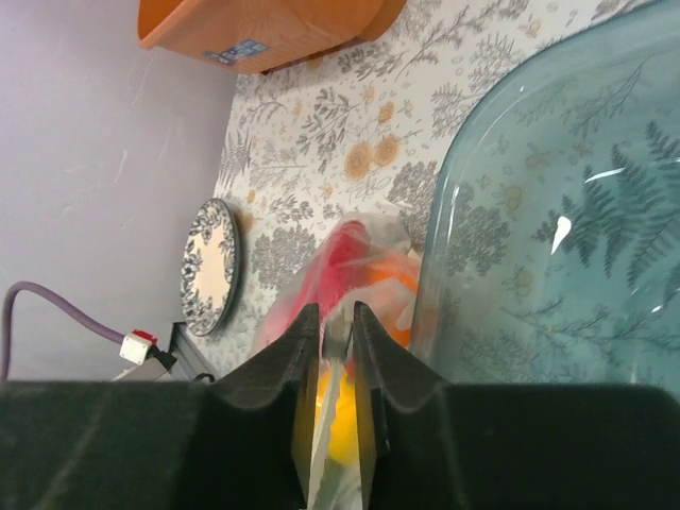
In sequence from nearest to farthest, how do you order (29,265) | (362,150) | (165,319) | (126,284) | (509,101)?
(509,101) < (362,150) < (29,265) < (126,284) < (165,319)

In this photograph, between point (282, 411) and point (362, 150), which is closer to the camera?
point (282, 411)

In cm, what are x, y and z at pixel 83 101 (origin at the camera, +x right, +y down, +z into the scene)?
(-38.2, -23.5, 61.3)

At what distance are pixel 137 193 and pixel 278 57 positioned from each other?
35.2 centimetres

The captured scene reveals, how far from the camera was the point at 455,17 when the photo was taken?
345 millimetres

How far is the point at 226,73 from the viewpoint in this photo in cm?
72.3

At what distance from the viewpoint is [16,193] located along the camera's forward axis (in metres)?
0.595

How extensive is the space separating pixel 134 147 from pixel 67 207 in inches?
5.44

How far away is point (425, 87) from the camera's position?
14.26 inches

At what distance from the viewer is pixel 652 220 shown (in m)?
0.222

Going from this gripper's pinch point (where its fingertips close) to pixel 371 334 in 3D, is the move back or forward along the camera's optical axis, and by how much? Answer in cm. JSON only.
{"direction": "back", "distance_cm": 4.0}

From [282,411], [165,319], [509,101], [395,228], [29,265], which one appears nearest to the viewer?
[282,411]

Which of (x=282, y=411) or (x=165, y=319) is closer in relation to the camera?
(x=282, y=411)

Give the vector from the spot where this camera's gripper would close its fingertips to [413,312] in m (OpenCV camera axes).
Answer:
(0.045, 0.012, 0.097)

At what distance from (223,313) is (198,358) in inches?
6.35

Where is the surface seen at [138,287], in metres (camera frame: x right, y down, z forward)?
(-0.354, 0.049, 0.729)

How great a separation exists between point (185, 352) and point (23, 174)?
14.66 inches

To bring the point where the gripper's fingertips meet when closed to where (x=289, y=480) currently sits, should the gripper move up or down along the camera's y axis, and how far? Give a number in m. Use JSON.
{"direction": "down", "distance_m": 0.017}

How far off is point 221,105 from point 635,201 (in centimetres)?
66.9

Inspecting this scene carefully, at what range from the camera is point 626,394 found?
3.4 cm

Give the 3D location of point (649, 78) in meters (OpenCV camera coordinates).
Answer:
(0.173, -0.101, 0.230)

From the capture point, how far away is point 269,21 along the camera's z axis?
40.1 centimetres

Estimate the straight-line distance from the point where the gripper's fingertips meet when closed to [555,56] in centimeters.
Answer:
15.8

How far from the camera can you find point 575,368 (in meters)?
0.243

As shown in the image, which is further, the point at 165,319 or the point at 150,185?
the point at 165,319

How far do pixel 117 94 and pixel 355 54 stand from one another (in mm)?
407

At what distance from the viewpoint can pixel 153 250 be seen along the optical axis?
729 millimetres
